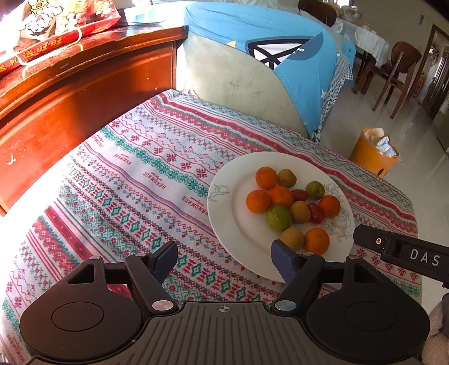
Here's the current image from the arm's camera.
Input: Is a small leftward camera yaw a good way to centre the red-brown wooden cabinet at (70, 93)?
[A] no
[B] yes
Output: [B] yes
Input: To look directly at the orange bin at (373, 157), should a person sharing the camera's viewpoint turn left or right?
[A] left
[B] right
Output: [B] right
